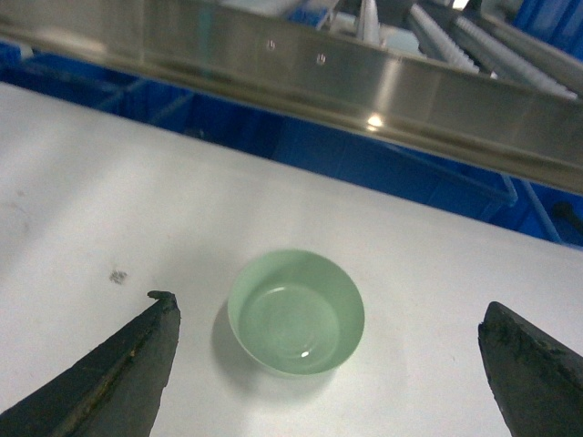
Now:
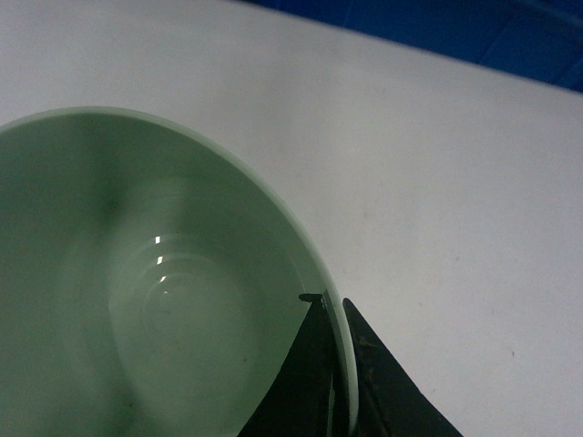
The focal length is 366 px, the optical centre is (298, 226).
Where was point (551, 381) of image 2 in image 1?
[471, 372]
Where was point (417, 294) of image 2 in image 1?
[390, 322]
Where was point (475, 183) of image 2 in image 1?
[417, 267]
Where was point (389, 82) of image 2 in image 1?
[365, 213]
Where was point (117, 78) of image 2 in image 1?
[218, 204]
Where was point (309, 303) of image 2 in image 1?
on the gripper
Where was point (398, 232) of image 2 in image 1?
[376, 289]
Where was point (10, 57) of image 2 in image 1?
[161, 192]
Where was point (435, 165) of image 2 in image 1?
[395, 256]
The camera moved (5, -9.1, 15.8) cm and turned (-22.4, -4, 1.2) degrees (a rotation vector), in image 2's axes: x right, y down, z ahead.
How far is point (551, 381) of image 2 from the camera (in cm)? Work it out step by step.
Match in image 1: (471, 372)
Lens distortion: small
Corrected for the turn = (471, 372) rotated by (22.4, 4, -1.2) degrees = (491, 220)
Shift in y = 220 - 381 = -161 px
Pixels from centre = 220 - 226 = -6 px
Depth = (focal length * move down - pixels from centre * move ahead) / shift = (366 * (-9.1) - (-6) * 15.8) / (-161) = (-3330.6 - (-94.8)) / (-161) = -3235.8 / (-161) = 20.1 cm
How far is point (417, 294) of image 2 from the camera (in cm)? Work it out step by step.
Match in image 1: (390, 322)
Lens distortion: small
Corrected for the turn = (390, 322) rotated by (22.4, 4, -1.2) degrees = (416, 175)
Shift in y = 175 - 294 = -119 px
Pixels from centre = 175 - 226 = -51 px
Depth = (focal length * move down - pixels from centre * move ahead) / shift = (366 * (-9.1) - (-51) * 15.8) / (-119) = (-3330.6 - (-805.8)) / (-119) = -2524.8 / (-119) = 21.2 cm
